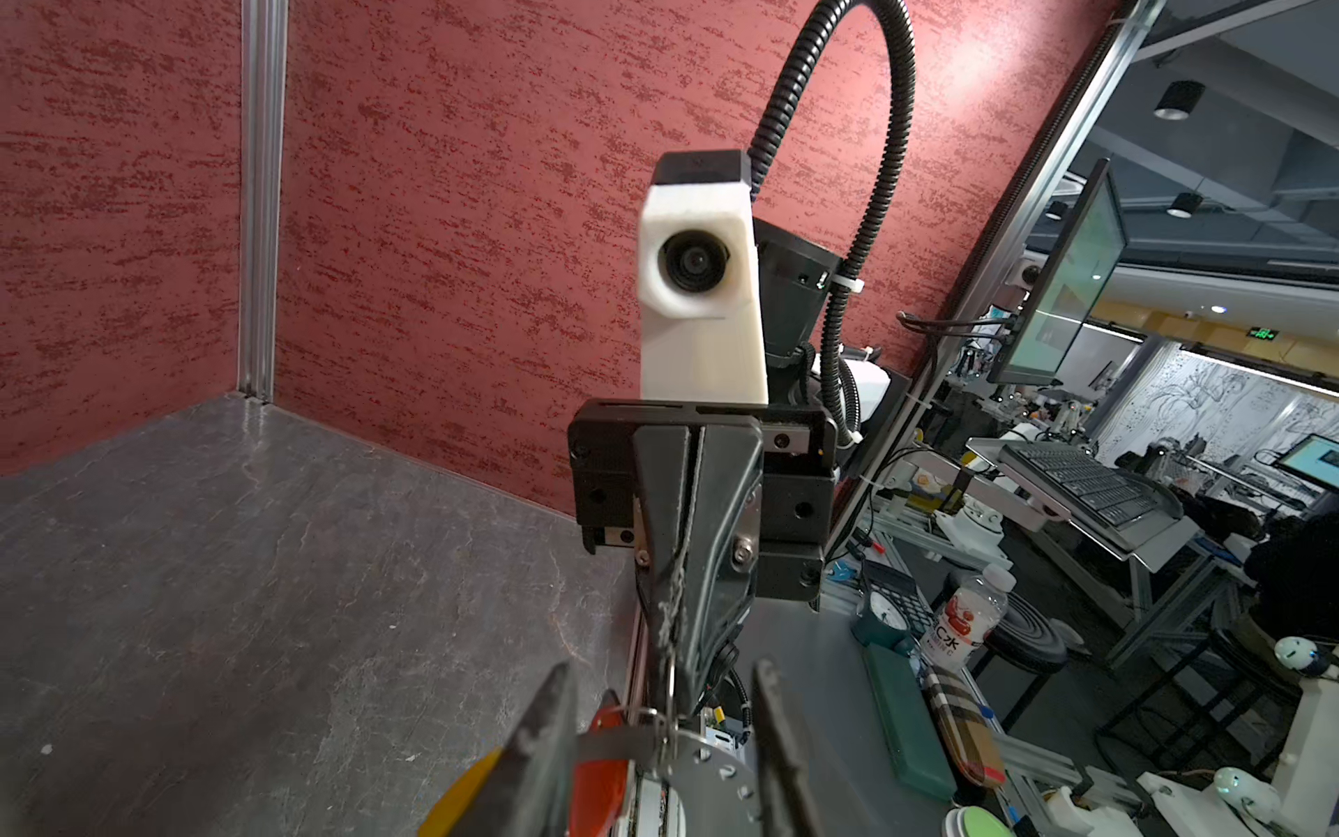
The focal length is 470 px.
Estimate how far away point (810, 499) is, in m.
0.178
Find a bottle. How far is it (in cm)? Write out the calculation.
Location: (973, 608)
Edges: (931, 663), (1004, 569)
Apparent size = √((1004 − 931)² + (663 − 569)²) = 119 px
Actual size ≈ 17.9 cm
Distance = focal length × actual size ÷ apparent size = 470 × 17.9 ÷ 119 = 70.7 cm
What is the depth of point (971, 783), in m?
0.599
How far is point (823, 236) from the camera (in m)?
0.677
